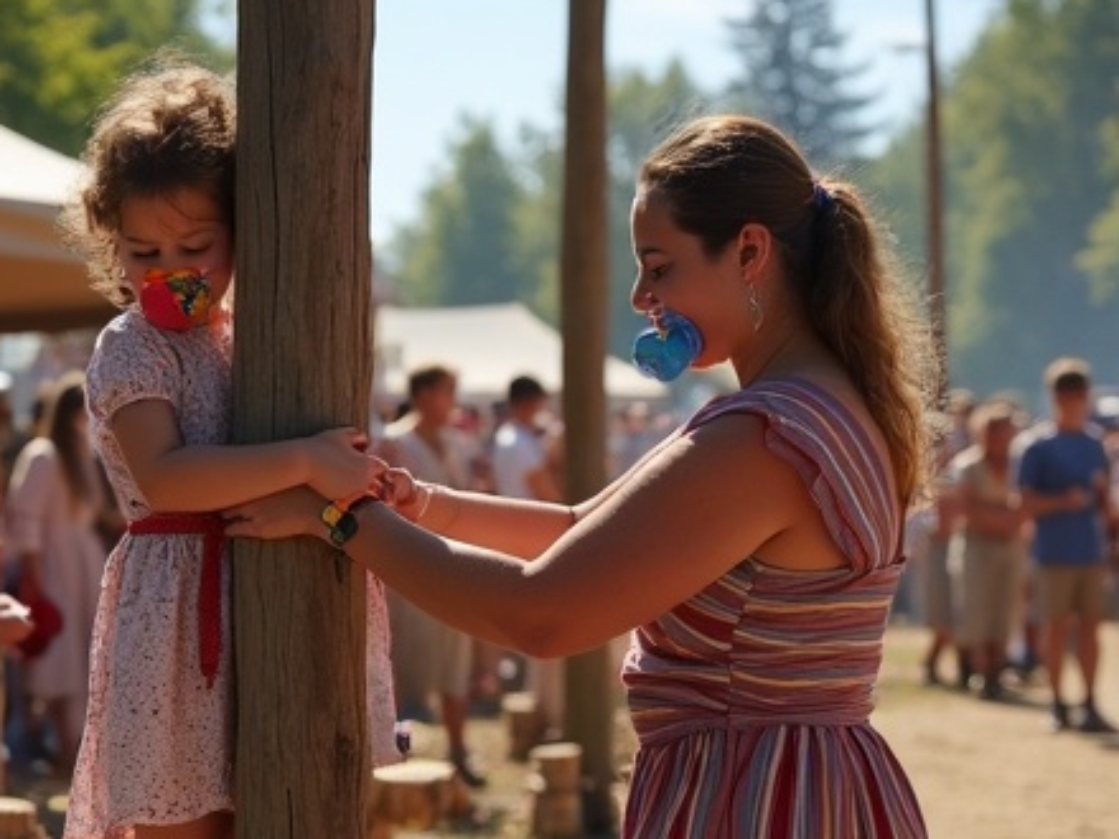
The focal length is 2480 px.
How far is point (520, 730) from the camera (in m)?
13.375
